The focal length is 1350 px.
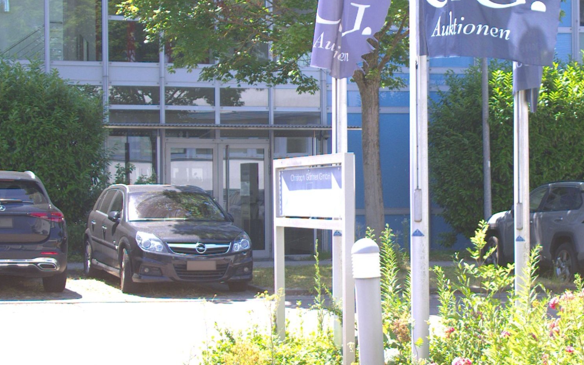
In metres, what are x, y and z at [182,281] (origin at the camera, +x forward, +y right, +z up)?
(17.89, -1.45, -1.29)

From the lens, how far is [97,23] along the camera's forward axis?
32.9m

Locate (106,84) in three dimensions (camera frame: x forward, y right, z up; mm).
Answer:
(28201, -3861, 2033)

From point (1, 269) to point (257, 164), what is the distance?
16.9 m

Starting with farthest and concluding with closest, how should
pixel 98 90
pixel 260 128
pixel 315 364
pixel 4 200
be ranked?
1. pixel 260 128
2. pixel 98 90
3. pixel 4 200
4. pixel 315 364

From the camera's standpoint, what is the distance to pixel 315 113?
1218 inches

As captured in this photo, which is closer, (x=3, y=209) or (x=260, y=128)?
(x=3, y=209)

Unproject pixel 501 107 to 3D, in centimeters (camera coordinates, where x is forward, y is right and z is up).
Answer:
(2624, 408, 144)

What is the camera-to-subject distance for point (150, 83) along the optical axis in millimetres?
28500

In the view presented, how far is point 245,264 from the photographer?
18.0 metres

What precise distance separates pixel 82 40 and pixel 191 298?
14.7 m

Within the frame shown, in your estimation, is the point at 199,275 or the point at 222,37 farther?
the point at 222,37

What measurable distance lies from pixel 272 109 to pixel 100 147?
588 centimetres

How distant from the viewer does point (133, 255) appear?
1878 cm

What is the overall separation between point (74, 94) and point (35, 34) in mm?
5702

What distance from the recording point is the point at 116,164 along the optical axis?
25000 mm

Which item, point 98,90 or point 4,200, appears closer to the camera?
point 4,200

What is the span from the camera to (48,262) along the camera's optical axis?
1745 centimetres

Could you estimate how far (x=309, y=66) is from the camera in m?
24.0

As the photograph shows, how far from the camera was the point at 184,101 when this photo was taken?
30.9 m

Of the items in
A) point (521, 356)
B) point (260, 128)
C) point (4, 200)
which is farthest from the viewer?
point (260, 128)

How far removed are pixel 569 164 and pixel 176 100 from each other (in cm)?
831

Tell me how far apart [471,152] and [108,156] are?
7.19 m
